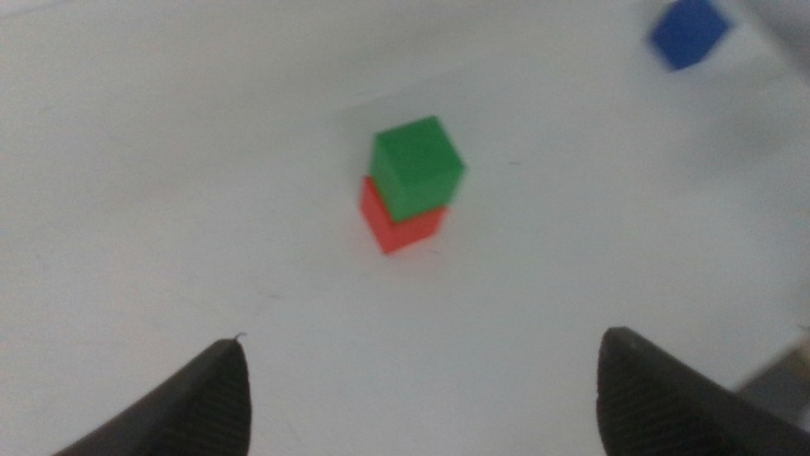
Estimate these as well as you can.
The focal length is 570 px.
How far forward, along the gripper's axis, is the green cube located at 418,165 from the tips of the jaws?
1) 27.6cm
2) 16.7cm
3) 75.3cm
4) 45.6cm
1
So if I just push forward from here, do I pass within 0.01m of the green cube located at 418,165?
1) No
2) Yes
1
